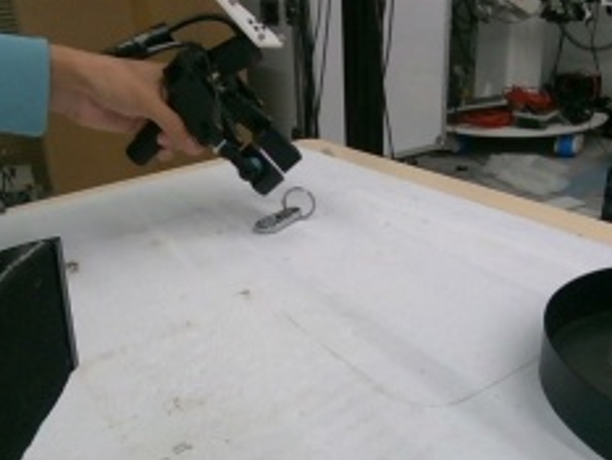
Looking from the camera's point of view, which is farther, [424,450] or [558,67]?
[558,67]

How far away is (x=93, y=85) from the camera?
42.3 cm

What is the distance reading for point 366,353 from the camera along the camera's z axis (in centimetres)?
32.0

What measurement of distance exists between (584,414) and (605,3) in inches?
122.37

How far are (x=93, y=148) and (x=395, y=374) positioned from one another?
1871mm

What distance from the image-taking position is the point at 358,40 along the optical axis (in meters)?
1.413

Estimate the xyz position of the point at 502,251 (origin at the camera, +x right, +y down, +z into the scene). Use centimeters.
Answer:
(14.6, 1.6, 43.2)

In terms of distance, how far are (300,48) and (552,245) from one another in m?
1.312

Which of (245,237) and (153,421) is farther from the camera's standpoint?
(245,237)

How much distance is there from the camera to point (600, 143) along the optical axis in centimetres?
302.1

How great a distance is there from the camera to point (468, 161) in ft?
9.327

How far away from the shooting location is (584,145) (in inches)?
118.26

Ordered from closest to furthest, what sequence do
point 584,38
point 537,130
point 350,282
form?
point 350,282
point 537,130
point 584,38

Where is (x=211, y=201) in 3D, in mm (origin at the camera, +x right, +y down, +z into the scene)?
(-96, -29, 574)

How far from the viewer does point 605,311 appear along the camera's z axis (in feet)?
1.111

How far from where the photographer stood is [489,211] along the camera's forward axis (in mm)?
502

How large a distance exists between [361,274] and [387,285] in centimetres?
2.3

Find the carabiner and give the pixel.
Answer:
(282, 211)
